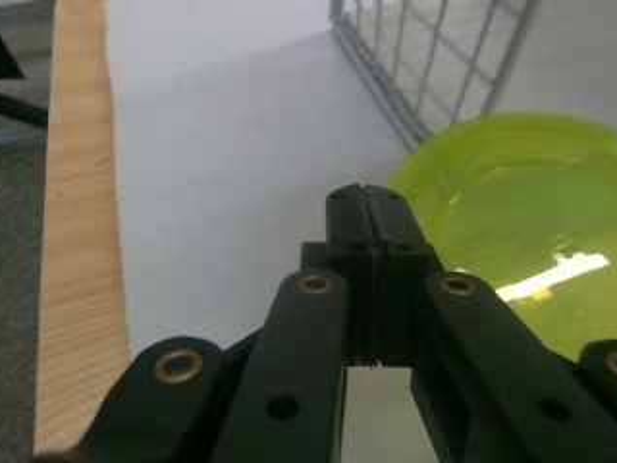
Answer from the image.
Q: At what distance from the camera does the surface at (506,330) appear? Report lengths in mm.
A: Approximately 62 mm.
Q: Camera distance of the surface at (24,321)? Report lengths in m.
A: The camera is 0.895 m from the surface at (24,321).
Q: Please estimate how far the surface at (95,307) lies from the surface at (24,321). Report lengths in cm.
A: About 88.9 cm apart.
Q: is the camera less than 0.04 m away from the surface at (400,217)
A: No.
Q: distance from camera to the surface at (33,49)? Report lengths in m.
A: 1.279 m or so.
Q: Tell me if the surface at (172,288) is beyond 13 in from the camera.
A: No.
